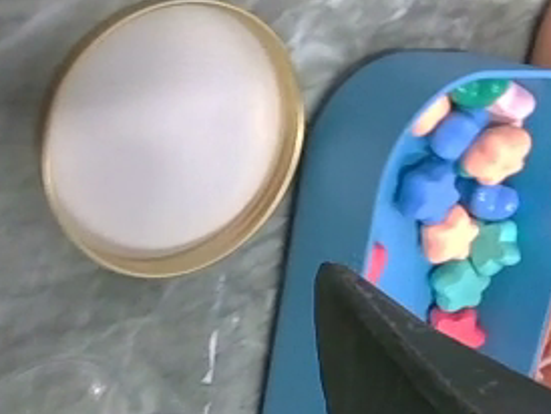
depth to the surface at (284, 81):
24.8 cm
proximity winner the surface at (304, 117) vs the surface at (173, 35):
the surface at (173, 35)
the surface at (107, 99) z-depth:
22.0 cm
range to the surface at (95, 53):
21.3 cm
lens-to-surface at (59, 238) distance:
23.0 cm
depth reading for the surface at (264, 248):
27.8 cm
